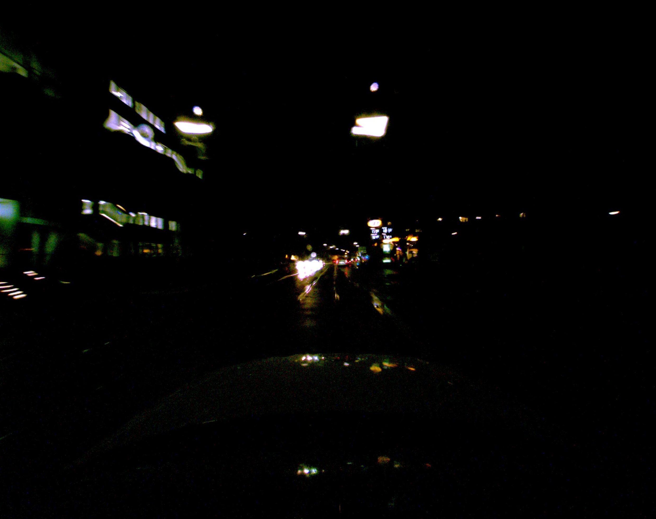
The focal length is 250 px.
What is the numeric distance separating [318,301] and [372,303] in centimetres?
193

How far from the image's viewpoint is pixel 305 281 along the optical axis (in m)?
18.4

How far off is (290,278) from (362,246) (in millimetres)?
42043

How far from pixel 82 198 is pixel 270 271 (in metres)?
20.4

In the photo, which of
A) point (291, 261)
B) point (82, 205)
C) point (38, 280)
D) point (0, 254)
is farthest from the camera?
point (291, 261)

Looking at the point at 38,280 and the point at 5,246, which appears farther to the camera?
the point at 5,246

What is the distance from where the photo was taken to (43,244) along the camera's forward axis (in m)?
19.8

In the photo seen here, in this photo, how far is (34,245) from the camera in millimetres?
18712

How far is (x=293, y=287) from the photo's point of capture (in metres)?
14.3

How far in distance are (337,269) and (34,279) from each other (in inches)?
1581

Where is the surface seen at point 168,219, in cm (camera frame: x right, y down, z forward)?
(-2055, -505, 3309)

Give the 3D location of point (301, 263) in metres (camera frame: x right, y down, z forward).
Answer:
(-5.10, 0.81, 50.11)

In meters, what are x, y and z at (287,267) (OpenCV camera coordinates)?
(-10.68, 2.07, 68.29)

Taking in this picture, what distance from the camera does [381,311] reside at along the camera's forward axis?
754cm

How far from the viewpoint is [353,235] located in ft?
200

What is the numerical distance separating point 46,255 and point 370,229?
38.0 metres

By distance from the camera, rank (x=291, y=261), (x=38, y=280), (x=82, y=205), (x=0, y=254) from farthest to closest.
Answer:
(x=291, y=261) → (x=82, y=205) → (x=0, y=254) → (x=38, y=280)

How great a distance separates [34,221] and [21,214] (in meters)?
3.34

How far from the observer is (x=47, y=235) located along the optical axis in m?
19.9

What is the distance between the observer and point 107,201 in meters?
24.4

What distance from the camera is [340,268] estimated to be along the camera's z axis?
50.0 meters

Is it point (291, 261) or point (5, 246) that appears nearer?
point (5, 246)

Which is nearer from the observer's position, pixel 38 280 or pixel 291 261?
pixel 38 280
